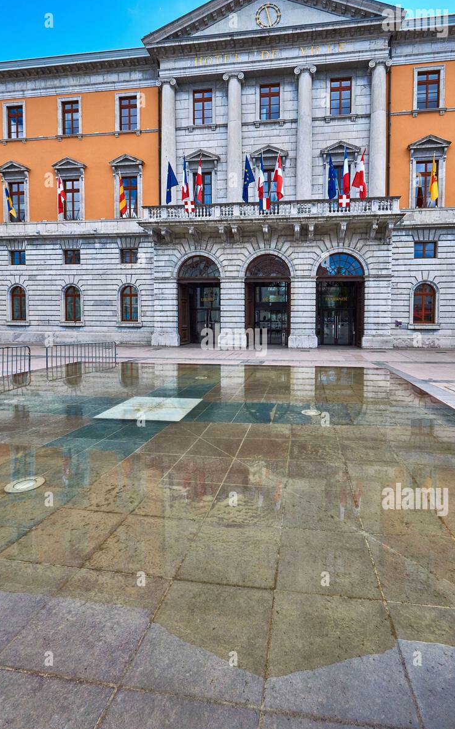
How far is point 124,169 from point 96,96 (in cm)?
577

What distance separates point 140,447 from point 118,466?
957mm

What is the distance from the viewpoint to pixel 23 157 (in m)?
33.3

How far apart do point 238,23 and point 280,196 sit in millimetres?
12638

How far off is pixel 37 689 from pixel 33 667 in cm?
20

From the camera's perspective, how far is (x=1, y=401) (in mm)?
11340

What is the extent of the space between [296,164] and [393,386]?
20372mm

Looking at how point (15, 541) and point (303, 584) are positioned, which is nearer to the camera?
point (303, 584)

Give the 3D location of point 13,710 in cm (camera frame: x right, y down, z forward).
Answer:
(-125, 203, 257)

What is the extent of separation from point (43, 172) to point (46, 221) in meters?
3.60

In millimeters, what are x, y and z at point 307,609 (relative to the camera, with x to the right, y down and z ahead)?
(627, 1921, 3431)

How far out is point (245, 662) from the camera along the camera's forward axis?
2.91 metres

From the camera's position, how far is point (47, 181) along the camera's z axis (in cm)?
3299

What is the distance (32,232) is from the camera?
33.2 m

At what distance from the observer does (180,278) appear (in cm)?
3041

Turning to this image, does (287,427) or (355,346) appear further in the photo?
(355,346)

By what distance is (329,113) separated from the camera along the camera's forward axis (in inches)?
1139

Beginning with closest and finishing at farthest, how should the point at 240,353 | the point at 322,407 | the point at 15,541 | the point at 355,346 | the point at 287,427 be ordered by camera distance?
1. the point at 15,541
2. the point at 287,427
3. the point at 322,407
4. the point at 240,353
5. the point at 355,346

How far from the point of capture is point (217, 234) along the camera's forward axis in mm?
28975

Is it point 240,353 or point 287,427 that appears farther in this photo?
point 240,353

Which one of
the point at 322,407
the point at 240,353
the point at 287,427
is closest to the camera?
the point at 287,427

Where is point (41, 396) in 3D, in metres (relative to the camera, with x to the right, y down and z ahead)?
(-5.04, 0.86, 12.03)

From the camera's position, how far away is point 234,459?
6922 mm
